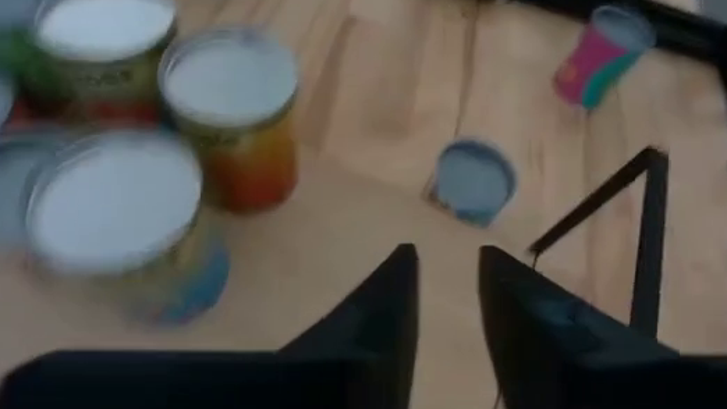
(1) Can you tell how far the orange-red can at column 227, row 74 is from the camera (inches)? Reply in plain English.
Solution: 9.0 inches or so.
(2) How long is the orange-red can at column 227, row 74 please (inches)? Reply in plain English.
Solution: Approximately 4.3 inches.
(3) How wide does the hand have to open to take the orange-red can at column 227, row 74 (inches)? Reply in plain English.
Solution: 2.2 inches wide.
